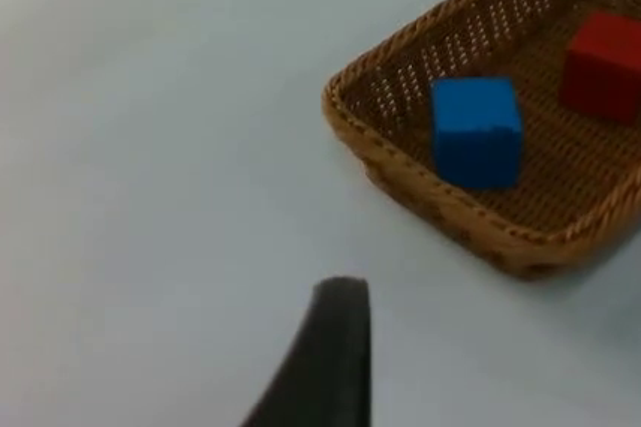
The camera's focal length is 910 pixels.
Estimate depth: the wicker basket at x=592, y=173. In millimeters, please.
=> approximately 582 mm
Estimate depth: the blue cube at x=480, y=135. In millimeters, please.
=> approximately 542 mm
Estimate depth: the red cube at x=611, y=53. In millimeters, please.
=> approximately 589 mm
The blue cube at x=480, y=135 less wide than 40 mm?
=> nope
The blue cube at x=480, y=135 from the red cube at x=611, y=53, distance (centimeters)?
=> approximately 11.4 cm
